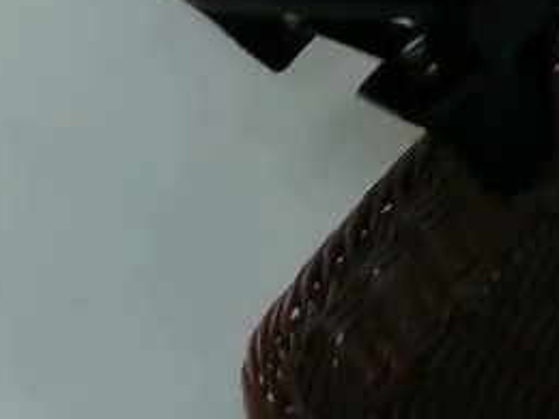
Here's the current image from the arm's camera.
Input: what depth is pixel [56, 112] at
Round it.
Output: 49 centimetres.
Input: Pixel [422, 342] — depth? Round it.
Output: The camera is 43 centimetres from pixel [422, 342].
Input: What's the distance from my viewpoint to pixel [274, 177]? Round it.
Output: Somewhere near 48 centimetres.
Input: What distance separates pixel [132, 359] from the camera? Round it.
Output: Somewhere near 44 centimetres.
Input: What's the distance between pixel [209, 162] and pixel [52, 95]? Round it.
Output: My estimate is 7 centimetres.
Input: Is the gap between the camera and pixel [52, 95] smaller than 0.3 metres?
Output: No.
